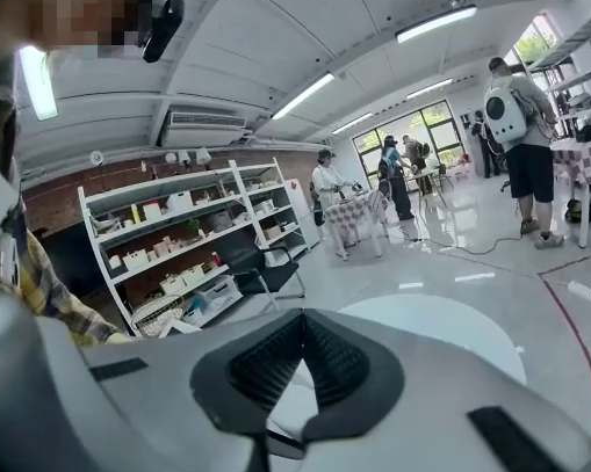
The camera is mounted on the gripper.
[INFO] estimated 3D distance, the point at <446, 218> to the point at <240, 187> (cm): 325
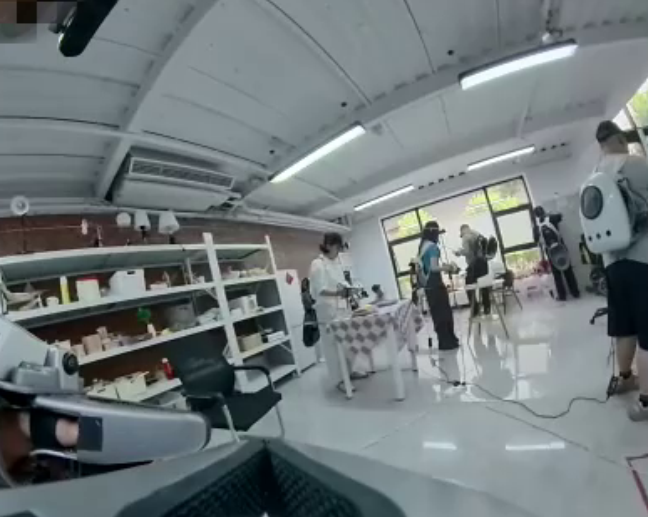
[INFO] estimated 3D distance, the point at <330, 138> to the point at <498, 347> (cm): 292
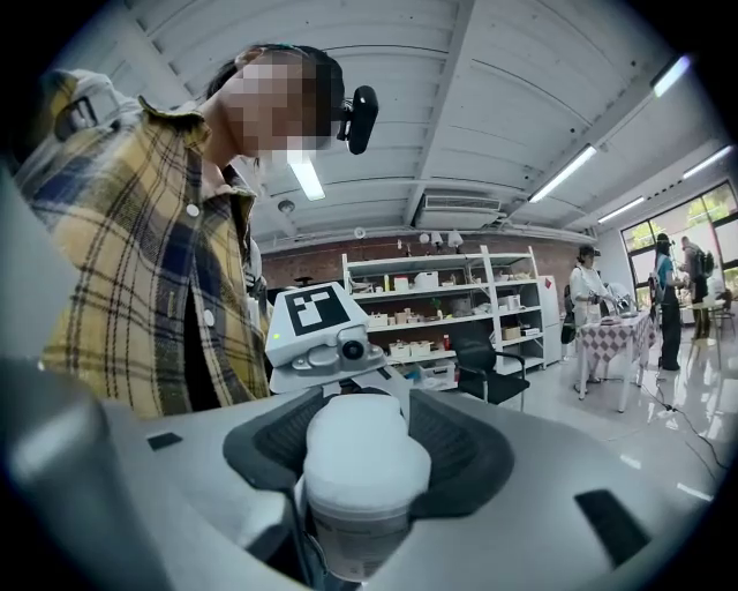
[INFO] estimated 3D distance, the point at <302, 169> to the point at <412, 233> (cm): 204
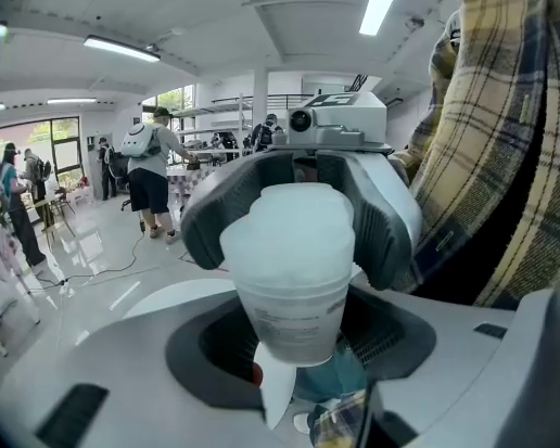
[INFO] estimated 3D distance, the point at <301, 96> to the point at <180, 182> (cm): 825
